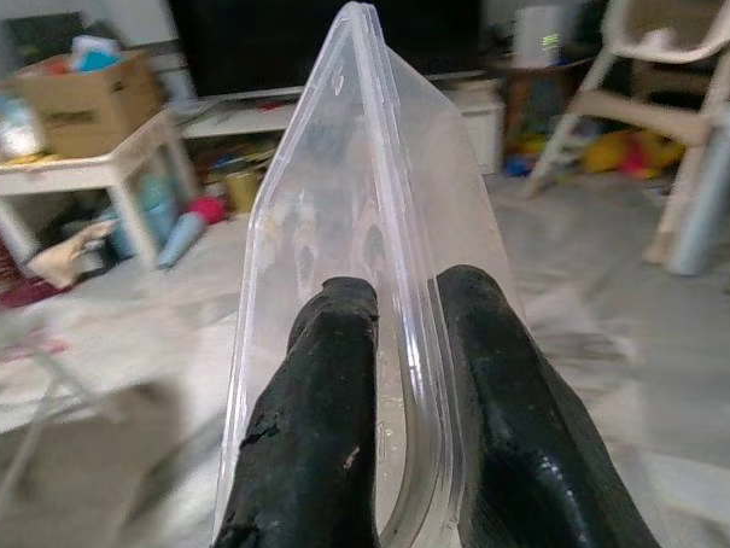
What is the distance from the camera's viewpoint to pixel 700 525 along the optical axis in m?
0.844

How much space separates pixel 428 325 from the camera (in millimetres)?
83

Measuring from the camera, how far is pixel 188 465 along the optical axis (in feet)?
3.323

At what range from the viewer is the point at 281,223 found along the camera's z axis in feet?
0.684

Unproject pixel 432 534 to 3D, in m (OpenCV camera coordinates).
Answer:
(0.011, 0.041, 0.079)

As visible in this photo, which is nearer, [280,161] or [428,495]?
[428,495]

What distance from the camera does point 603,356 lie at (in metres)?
1.100

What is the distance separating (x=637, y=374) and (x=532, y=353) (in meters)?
1.152

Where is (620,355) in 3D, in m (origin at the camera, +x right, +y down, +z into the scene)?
(0.577, 0.183, 1.098)

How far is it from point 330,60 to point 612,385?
1.073 m

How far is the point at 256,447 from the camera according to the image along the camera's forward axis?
6.1 centimetres

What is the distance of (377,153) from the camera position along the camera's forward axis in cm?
10.8

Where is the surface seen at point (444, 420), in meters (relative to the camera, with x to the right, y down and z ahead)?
(0.012, 0.023, 0.076)

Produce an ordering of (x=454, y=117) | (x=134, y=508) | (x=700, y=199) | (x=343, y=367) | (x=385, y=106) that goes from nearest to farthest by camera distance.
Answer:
(x=343, y=367) → (x=385, y=106) → (x=454, y=117) → (x=134, y=508) → (x=700, y=199)

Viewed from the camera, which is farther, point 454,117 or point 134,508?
point 134,508

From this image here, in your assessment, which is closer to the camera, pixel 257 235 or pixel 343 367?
pixel 343 367

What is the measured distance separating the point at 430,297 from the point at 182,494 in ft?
3.420

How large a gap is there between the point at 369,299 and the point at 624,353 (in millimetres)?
1191

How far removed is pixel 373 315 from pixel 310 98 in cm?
13.0

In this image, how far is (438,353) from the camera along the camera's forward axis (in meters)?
0.080

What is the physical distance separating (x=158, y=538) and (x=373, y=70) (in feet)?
3.337

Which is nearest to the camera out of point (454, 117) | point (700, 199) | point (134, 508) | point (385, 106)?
point (385, 106)

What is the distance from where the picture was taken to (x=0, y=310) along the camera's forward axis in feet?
2.905
